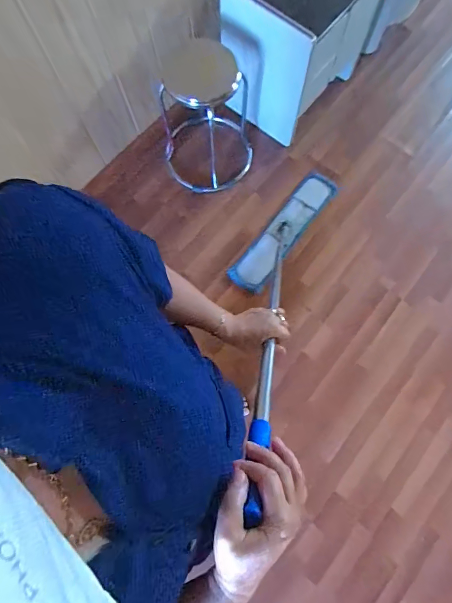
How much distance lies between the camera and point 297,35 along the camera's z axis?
1168 millimetres

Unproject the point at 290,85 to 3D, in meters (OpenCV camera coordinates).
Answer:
(0.244, -0.803, 1.364)

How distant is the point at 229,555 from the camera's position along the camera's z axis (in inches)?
11.81

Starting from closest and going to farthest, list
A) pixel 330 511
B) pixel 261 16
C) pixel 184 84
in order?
pixel 261 16 < pixel 330 511 < pixel 184 84

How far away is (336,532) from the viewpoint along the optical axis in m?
1.221

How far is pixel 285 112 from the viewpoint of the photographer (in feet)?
4.859

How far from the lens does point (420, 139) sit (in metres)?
1.587

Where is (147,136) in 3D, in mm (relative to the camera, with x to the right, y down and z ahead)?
(-310, -654, 1465)

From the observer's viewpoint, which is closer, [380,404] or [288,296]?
[380,404]

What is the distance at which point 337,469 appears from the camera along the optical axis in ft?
4.077

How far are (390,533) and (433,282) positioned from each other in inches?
38.31

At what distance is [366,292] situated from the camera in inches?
53.46

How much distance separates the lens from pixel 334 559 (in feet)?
3.907

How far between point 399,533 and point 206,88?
1.840 metres

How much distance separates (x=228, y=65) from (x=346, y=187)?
64.2cm

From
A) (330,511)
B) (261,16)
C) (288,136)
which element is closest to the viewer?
(261,16)

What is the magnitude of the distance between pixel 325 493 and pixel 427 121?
1603 millimetres

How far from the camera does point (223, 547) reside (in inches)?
11.86

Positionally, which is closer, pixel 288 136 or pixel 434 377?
pixel 434 377

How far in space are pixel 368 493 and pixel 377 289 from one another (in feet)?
2.494

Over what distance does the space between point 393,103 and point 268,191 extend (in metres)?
0.664

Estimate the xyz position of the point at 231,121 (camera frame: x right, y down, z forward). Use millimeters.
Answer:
(28, -759, 1548)
